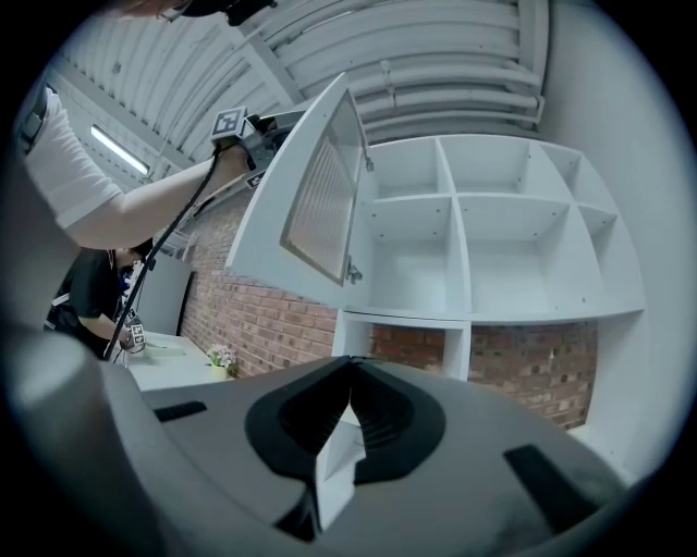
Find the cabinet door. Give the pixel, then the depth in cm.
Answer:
[267, 234], 19.3 cm

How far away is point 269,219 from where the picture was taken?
0.638ft

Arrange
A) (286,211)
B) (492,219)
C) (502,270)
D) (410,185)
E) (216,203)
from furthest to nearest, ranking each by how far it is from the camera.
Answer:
1. (216,203)
2. (410,185)
3. (502,270)
4. (492,219)
5. (286,211)

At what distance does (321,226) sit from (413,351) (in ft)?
1.804

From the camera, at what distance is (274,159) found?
7.77 inches

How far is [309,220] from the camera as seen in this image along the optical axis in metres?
0.274

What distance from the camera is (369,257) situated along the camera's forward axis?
584 mm

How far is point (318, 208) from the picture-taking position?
0.966ft

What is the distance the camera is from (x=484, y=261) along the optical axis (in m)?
0.507

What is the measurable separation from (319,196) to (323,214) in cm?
3.7

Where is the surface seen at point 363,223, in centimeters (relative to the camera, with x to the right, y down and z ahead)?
(4.4, -17.3, 52.0)

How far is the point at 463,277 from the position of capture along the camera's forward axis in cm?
31.1

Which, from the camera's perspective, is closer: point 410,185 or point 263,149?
point 263,149

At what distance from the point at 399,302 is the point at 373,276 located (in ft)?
0.455

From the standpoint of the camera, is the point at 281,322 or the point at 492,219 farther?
the point at 281,322

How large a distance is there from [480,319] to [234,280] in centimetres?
142.9

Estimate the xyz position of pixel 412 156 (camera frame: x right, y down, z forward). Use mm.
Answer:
(254, -490, 556)

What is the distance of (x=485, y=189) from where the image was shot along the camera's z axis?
0.566m
